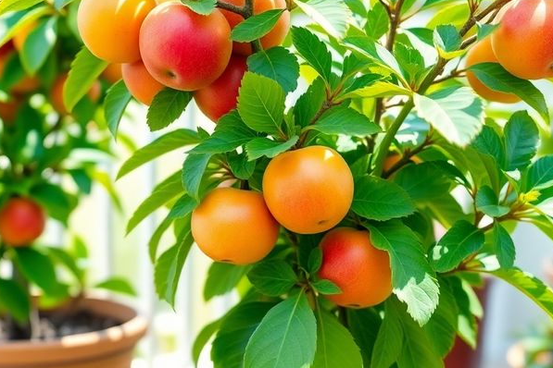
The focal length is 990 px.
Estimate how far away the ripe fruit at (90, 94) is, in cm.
131.3
